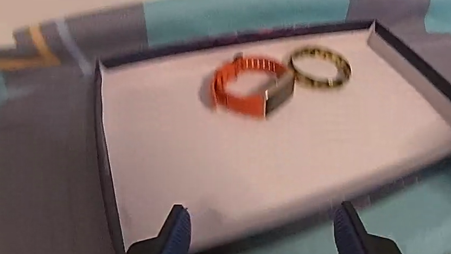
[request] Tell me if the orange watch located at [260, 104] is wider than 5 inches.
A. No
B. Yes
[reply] A. No
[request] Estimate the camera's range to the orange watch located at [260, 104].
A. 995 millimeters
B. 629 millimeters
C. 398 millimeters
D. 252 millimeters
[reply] D. 252 millimeters
